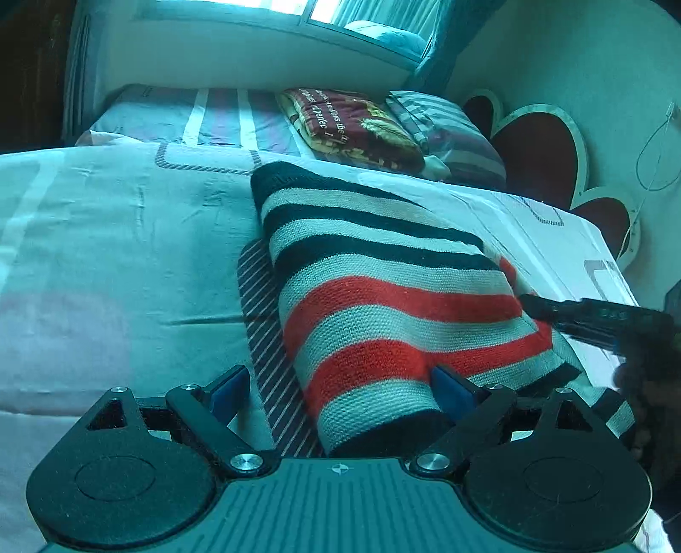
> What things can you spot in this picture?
I can see a striped knitted item, bedding, cushions, a window, curtains, a headboard with rounded dark panels, a cable on the wall and black gripper parts.
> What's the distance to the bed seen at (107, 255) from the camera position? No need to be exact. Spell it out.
One hundred fifty-nine millimetres.
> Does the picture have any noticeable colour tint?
Yes, a strong blue-green tint.
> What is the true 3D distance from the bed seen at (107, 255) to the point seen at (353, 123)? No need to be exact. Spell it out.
One thousand ninety-six millimetres.
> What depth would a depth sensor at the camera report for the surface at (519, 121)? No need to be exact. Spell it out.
One thousand three hundred fifty-two millimetres.
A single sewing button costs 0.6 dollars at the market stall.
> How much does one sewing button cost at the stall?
One sewing button costs 0.6 dollars.
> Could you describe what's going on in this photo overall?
A black gripper is held over bedding in a bedroom, with a striped knitted item laid out in front of it. Another dark gripper-like device reaches in from the right. Cushions, a window and curtains are in the background.
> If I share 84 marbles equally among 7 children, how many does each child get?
Each child gets 12 marbles.
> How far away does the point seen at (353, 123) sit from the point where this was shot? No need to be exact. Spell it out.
One thousand fifty-two millimetres.
